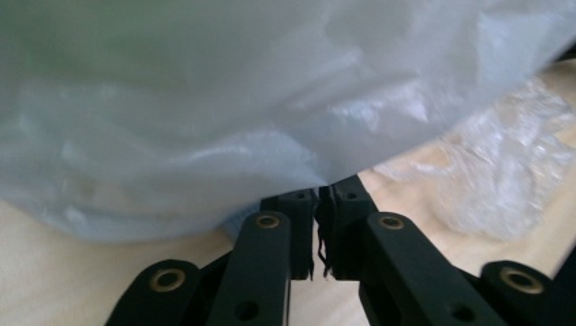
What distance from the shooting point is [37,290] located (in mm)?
121

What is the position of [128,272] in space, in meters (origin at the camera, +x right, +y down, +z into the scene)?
(-0.065, 0.045, 0.119)

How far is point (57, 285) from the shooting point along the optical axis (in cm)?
12.4

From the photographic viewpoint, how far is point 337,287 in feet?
0.525

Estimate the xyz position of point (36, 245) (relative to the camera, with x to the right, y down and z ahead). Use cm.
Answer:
(-10.3, 3.3, 12.0)

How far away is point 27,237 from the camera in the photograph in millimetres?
114

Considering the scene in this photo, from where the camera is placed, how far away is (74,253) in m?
0.117

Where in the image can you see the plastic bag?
(224, 116)

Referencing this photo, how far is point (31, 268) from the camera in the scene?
125mm

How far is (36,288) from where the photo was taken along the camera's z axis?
4.78 inches

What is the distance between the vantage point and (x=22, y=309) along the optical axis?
11.7 centimetres
